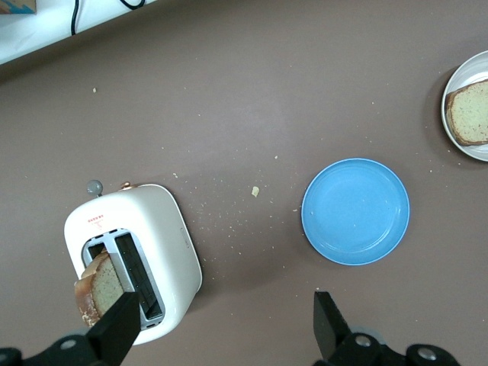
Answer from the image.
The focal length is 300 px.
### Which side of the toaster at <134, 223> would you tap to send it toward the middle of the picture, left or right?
left

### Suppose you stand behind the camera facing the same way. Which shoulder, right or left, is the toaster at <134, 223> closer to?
left

